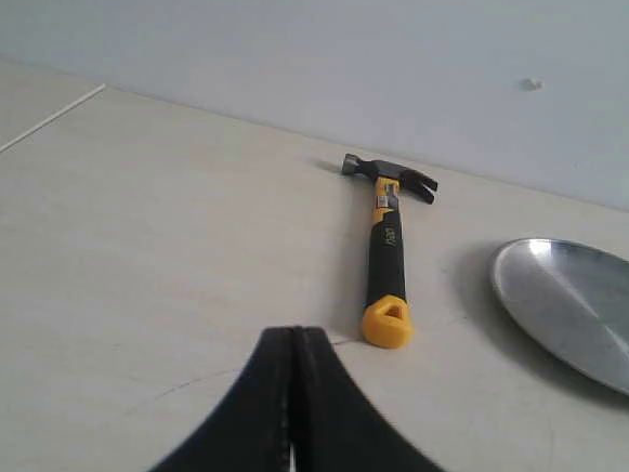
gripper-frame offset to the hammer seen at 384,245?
3.1 inches right / 4.3 inches down / 12.9 inches forward
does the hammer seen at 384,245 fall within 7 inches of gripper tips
no
